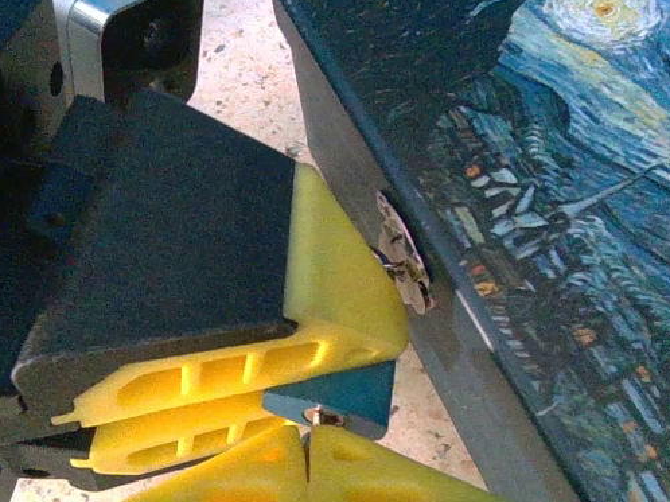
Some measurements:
The real-world distance between the spot at pixel (67, 355) and the spot at pixel (638, 263) is approximately 0.094 meters.
The real-world distance between the spot at pixel (245, 460) and the spot at pixel (663, 396) is approximately 0.067 meters.
The real-world distance between the spot at pixel (342, 123) and the spot at pixel (261, 193) is approximately 0.043 meters.
Along the camera's viewing axis, the spot at pixel (245, 460) is 0.076 meters out.
Measured from the camera, the farther of the spot at pixel (638, 263) and the spot at pixel (342, 123) is the spot at pixel (342, 123).
